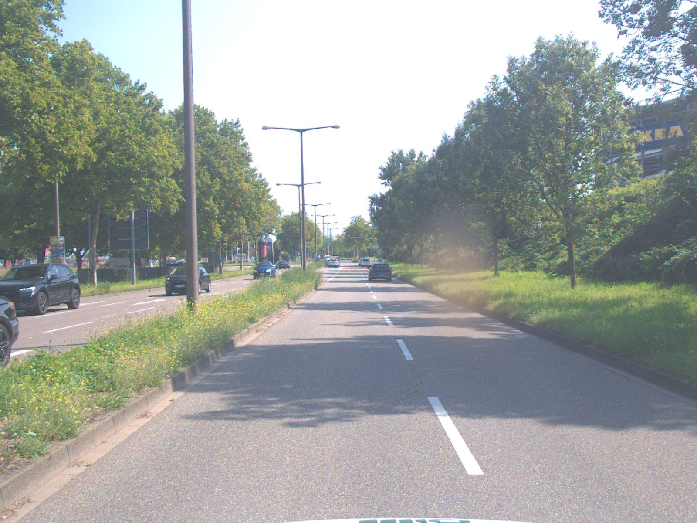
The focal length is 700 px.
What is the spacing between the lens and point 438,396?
26.3ft

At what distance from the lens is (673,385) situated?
8.51 metres

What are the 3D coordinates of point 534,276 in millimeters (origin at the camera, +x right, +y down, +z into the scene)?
(9420, 698, 35340)

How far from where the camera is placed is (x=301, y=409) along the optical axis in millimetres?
7324

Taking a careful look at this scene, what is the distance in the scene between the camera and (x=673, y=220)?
2799cm

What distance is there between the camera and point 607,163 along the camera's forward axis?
24361 mm

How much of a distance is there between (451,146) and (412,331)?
88.1 feet

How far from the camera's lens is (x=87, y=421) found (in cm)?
576

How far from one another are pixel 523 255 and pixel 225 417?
147 feet

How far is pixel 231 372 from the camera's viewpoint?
9723 mm

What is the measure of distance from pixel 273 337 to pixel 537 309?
6806 mm

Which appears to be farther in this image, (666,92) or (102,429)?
(666,92)

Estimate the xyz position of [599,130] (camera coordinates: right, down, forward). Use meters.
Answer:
(8.35, -4.17, 23.07)

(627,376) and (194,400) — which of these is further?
(627,376)

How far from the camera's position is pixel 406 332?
15.3 metres

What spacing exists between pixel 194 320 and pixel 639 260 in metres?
20.4

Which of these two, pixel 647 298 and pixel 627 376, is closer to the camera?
pixel 627 376

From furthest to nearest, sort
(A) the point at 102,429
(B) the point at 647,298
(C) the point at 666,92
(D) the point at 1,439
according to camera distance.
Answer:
(B) the point at 647,298, (C) the point at 666,92, (A) the point at 102,429, (D) the point at 1,439

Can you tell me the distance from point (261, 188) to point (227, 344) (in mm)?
69816

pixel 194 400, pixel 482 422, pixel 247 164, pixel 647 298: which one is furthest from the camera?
pixel 247 164

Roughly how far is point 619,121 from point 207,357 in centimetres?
1857

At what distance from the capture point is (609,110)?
23.7 metres

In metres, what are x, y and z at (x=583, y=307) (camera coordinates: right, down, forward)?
(5.88, 1.10, 17.35)
